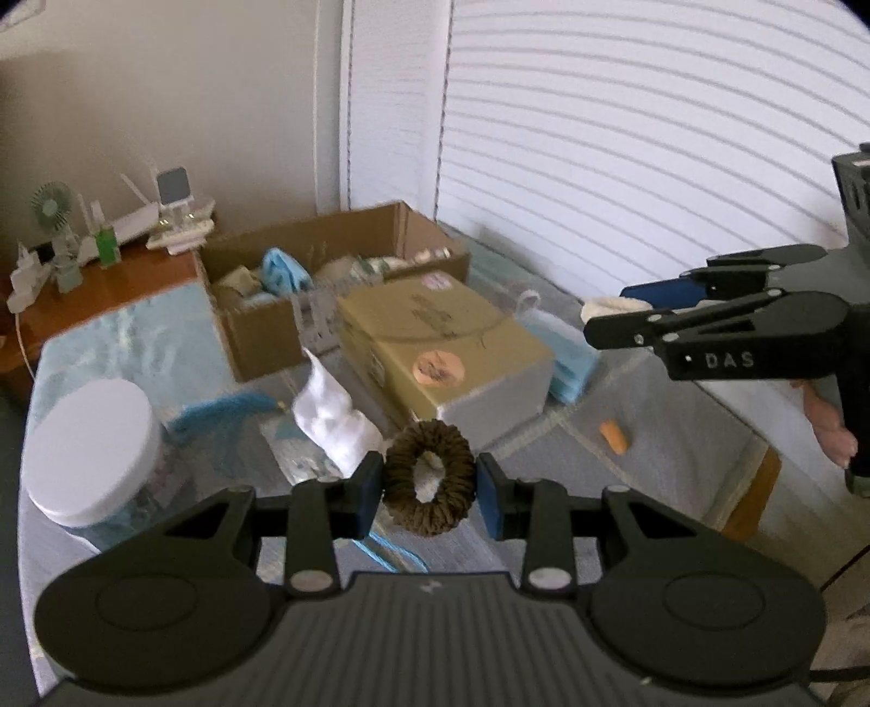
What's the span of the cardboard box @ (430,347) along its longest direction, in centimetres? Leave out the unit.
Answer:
15.7
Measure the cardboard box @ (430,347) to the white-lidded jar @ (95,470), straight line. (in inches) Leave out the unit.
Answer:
8.1
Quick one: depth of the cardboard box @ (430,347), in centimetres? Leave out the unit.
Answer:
24.8
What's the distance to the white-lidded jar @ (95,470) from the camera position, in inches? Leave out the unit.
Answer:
5.8
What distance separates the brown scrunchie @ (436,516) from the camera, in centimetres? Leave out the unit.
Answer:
13.9
